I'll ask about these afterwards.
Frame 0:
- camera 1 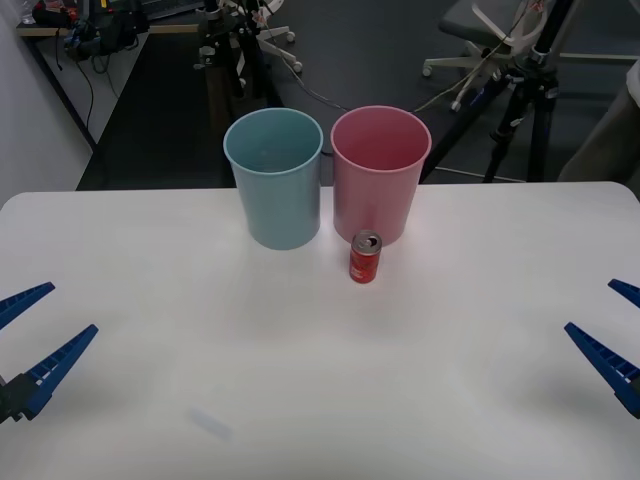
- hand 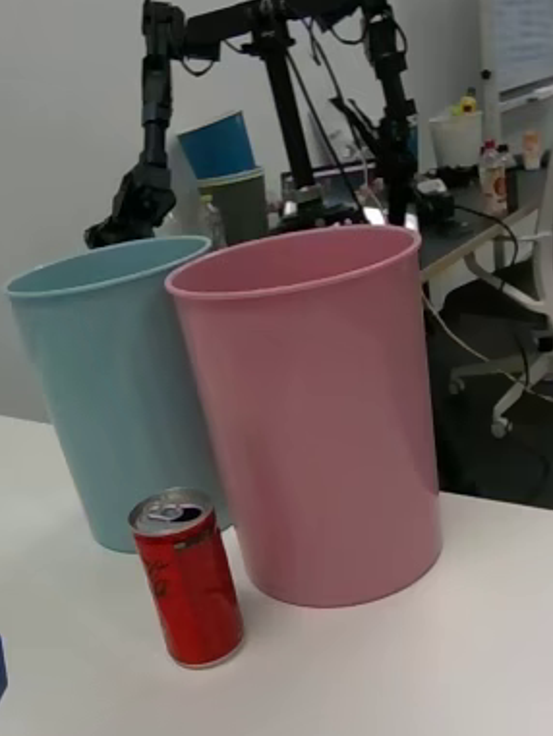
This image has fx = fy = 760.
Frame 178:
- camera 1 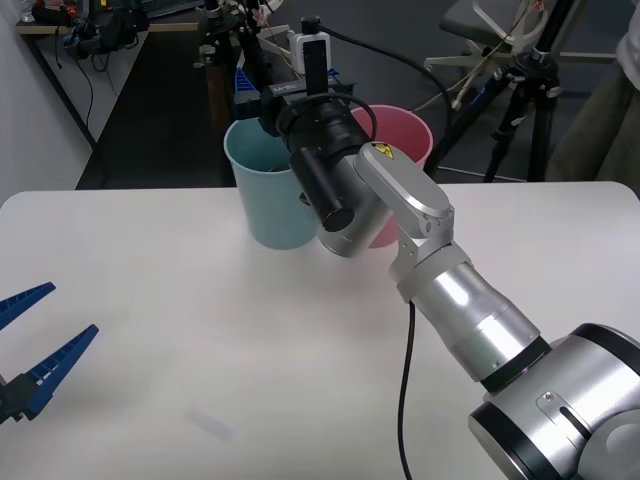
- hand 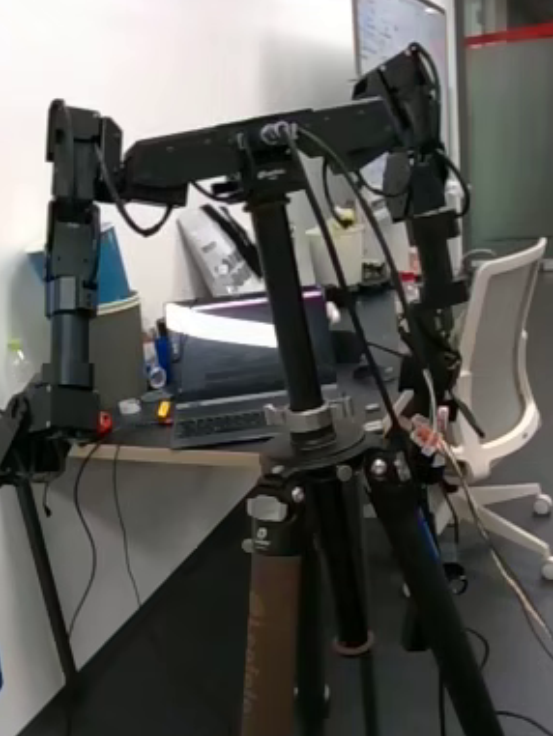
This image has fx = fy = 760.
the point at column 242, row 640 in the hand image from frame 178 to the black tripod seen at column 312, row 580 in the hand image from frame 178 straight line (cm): 138.0
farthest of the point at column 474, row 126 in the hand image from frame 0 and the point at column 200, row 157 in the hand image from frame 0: point at column 474, row 126 in the hand image from frame 0
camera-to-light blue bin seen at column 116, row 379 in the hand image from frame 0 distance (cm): 55.1
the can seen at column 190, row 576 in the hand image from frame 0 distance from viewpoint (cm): 44.1
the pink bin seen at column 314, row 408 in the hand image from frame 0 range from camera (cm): 44.5
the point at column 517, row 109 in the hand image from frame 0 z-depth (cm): 389.6
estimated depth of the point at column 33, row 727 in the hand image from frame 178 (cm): 171.6
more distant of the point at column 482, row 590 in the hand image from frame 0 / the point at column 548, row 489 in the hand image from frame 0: point at column 548, row 489 in the hand image from frame 0
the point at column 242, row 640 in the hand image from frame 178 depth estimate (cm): 196.7
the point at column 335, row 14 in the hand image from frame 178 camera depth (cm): 353.1
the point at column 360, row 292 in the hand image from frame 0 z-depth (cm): 42.6
